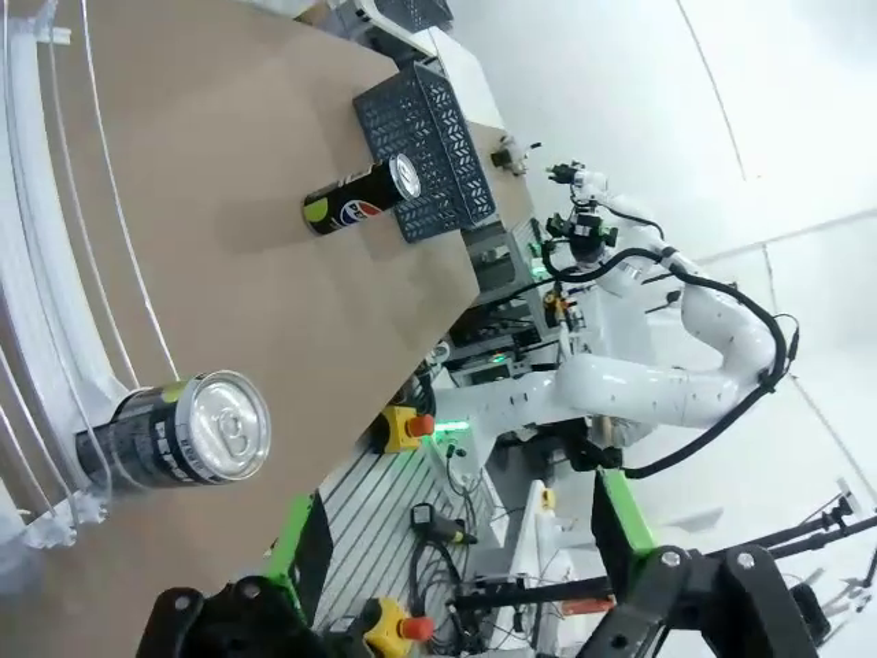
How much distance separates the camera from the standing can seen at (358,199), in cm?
56.0
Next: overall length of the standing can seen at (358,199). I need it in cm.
15.0
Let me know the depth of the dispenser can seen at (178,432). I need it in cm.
20.4
